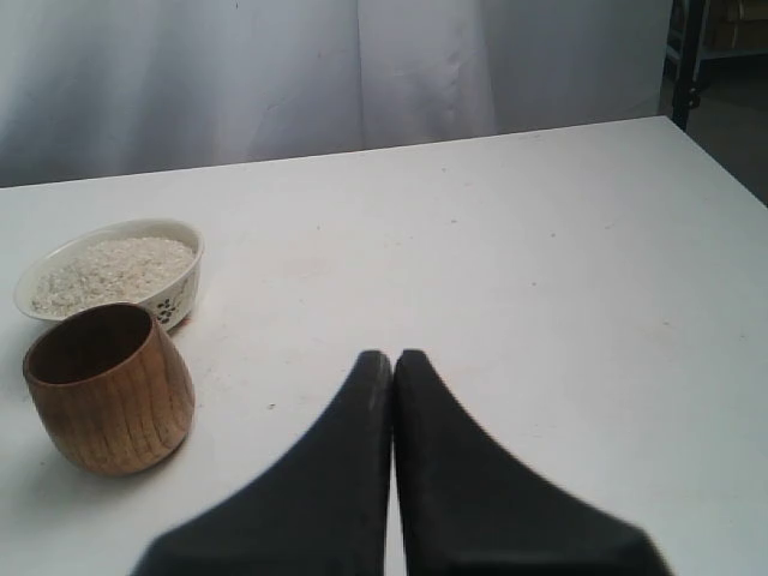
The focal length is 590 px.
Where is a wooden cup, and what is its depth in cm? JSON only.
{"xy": [107, 391], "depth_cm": 29.1}
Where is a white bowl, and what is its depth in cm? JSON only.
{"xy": [181, 295], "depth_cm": 41.2}
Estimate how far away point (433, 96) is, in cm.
81.7
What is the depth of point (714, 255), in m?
0.445
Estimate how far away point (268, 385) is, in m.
0.380
